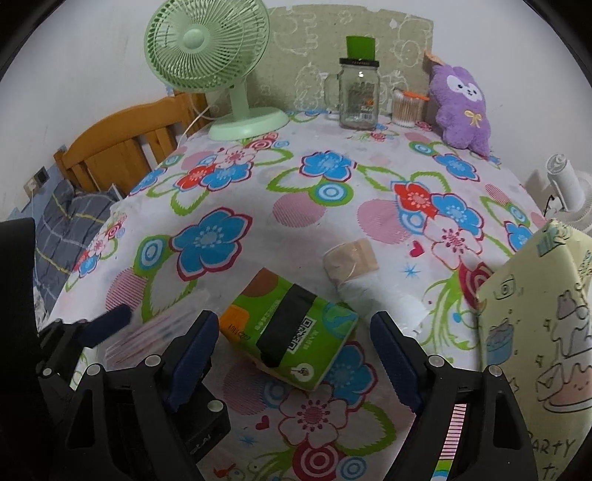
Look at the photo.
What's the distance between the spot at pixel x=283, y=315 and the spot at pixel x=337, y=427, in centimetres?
About 7.8cm, straight-line.
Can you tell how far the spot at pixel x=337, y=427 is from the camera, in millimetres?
About 104mm.
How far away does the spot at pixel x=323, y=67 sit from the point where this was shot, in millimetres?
Looks like 385mm.
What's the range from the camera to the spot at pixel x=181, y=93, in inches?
About 16.4in from the camera.
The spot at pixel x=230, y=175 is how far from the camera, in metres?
About 0.289m.
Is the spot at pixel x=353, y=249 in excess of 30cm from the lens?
no
